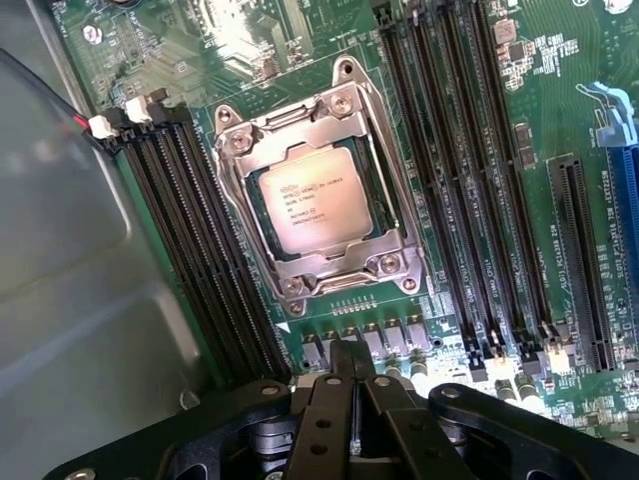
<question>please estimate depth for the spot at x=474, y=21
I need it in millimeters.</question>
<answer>139 mm</answer>
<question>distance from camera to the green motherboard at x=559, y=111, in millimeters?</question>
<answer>145 mm</answer>
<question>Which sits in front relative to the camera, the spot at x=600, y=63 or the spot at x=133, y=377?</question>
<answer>The spot at x=600, y=63</answer>
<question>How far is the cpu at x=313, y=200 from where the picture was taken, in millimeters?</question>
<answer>168 mm</answer>
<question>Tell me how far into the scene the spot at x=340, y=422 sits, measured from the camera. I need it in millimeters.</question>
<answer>87 mm</answer>
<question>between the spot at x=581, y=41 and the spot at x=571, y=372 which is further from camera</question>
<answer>The spot at x=571, y=372</answer>
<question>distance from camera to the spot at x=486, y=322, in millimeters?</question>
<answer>171 mm</answer>
